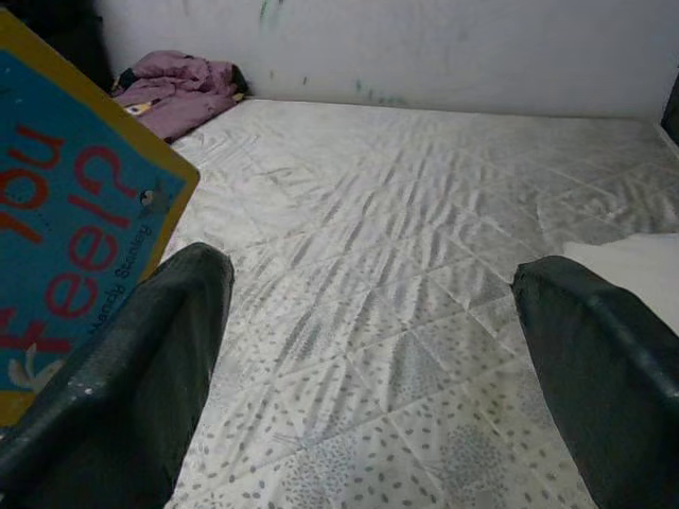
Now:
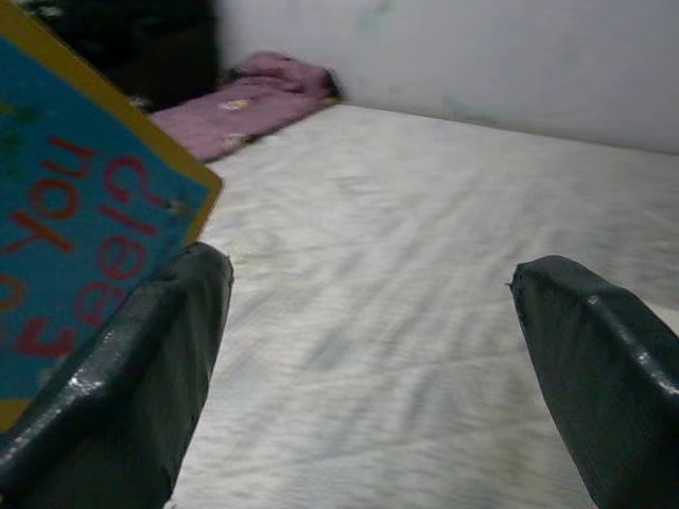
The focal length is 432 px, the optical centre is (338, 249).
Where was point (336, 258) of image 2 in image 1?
[285, 249]
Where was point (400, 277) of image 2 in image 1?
[352, 257]
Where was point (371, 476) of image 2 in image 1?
[372, 445]
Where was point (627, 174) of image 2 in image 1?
[528, 138]
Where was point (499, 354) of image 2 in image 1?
[458, 312]
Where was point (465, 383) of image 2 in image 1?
[435, 343]
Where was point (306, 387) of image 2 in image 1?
[287, 377]
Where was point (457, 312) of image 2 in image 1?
[413, 280]
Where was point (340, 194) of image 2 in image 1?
[273, 187]
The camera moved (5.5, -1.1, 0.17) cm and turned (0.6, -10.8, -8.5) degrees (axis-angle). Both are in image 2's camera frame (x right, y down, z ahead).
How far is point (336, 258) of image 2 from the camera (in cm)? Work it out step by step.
In image 1: (285, 249)
Lens distortion: small
With the camera's turn undone = (285, 249) rotated by (-0.6, 10.8, 8.5) degrees = (367, 252)
Shift in x = 367 - 336 = 31 px
Pixels from centre = 367 - 338 = 29 px
Depth = (focal length × move right - pixels from centre × move ahead) / shift = (432 × 5.5 - 29 × 0.17) / 31 = (2376 - 4.93) / 31 = 2371.07 / 31 = 76.5 cm
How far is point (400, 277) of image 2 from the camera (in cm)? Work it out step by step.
In image 1: (352, 257)
Lens distortion: small
With the camera's turn undone = (352, 257) rotated by (-0.6, 10.8, 8.5) degrees = (433, 270)
Shift in x = 433 - 400 = 33 px
Pixels from centre = 433 - 338 = 95 px
Depth = (focal length × move right - pixels from centre × move ahead) / shift = (432 × 5.5 - 95 × 0.17) / 33 = (2376 - 16.15) / 33 = 2359.85 / 33 = 71.5 cm
